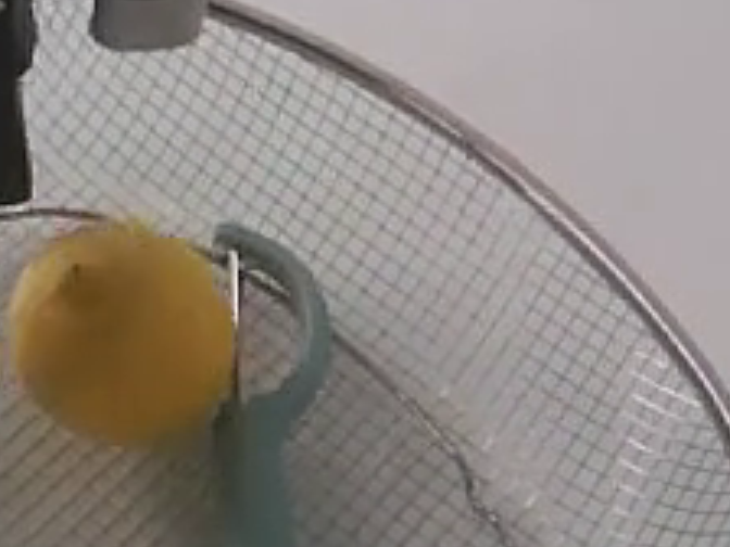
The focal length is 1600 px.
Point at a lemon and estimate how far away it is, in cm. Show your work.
Pixel: (122, 330)
Edge pixels: (122, 223), (122, 444)
Apparent size = 444 − 223 = 221 px
Actual size ≈ 5.8 cm
Depth = focal length × actual size / apparent size = 1600 × 5.8 / 221 = 42.0 cm
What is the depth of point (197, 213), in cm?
49.6
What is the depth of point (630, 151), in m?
0.539
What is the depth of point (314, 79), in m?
0.476
